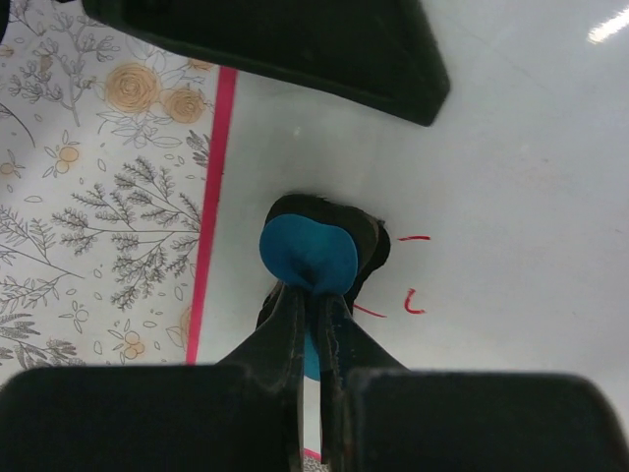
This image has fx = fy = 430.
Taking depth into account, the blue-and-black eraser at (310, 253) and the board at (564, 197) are 0.074 m apart.
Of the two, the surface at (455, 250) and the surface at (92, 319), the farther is the surface at (92, 319).
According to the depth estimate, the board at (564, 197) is 0.119 m from the camera.
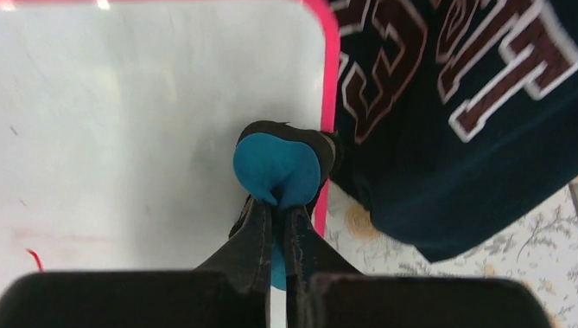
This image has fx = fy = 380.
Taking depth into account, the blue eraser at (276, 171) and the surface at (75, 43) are 0.081 m apart.
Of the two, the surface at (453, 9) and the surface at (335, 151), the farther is the surface at (453, 9).
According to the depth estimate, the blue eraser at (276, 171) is 0.124 m from the camera.
